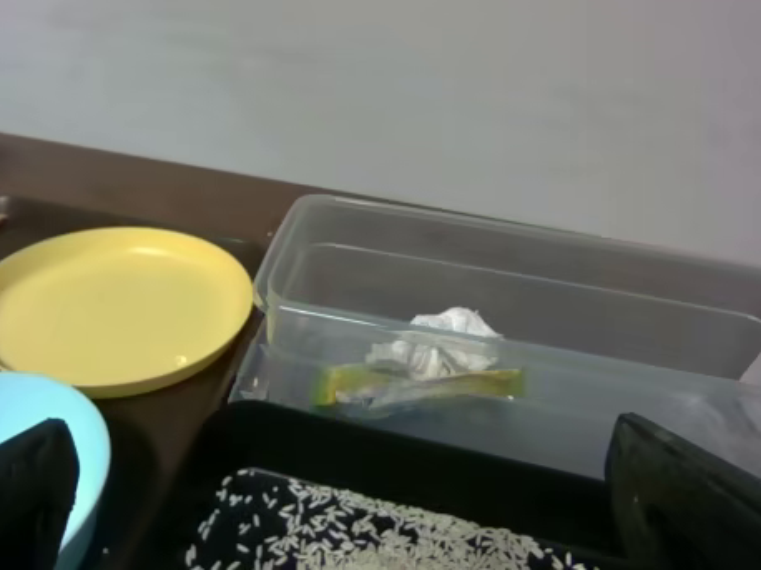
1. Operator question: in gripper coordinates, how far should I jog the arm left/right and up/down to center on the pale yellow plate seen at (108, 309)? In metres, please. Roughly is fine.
0.16 metres left / 0.11 metres down
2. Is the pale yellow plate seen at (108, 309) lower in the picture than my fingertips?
no
